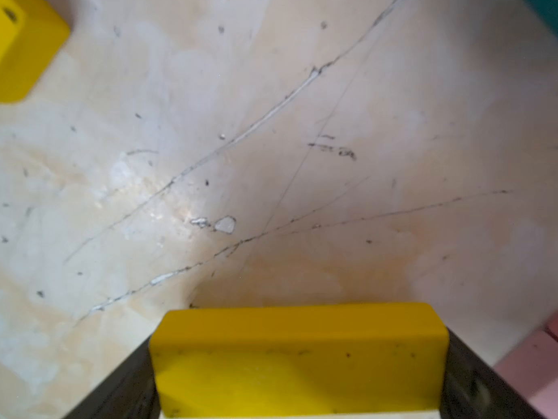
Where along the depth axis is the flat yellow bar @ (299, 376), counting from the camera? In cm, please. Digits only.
8.3
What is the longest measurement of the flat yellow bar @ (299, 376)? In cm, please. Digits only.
8.9
